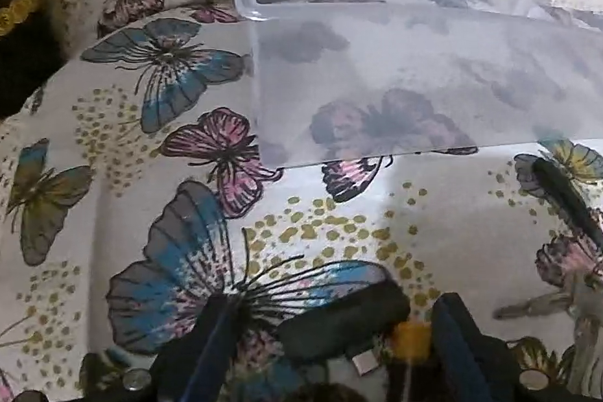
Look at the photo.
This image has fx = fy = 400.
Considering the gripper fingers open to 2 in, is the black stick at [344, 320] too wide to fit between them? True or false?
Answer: false
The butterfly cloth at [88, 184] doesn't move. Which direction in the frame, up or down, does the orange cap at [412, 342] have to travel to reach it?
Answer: up
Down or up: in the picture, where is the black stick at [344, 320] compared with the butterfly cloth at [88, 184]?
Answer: down
